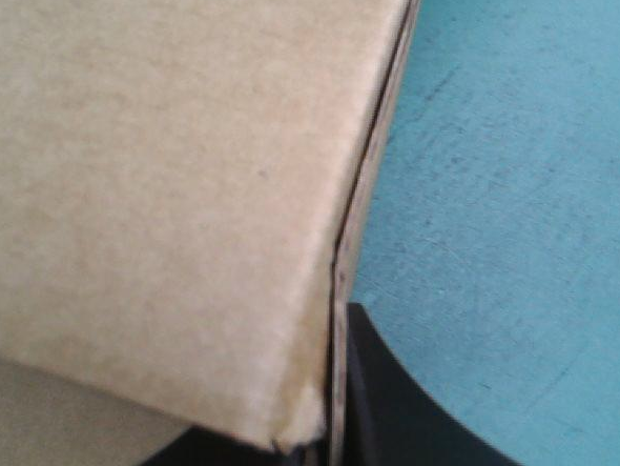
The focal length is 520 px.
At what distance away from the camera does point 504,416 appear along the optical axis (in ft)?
0.807

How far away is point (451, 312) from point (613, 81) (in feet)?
0.556

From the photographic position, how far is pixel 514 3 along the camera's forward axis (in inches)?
12.38

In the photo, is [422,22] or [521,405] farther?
[422,22]

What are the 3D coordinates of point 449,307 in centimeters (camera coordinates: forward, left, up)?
(26.0, -6.9, -3.7)

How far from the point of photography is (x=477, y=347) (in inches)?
10.03

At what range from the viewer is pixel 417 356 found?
25.4 centimetres

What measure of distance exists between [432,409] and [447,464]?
17 mm

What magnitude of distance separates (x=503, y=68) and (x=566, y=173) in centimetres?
7.1

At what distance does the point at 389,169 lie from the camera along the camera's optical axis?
0.928 feet

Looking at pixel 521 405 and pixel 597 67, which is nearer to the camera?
pixel 521 405

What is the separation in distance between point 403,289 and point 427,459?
0.200 meters

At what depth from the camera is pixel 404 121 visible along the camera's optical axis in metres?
0.291

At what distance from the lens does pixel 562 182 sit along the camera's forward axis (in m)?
0.280

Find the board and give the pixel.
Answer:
[167, 187]

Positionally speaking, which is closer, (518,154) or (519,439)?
(519,439)

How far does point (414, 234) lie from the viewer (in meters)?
0.272

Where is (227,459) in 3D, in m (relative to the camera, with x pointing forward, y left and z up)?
(0.066, 0.010, -0.028)
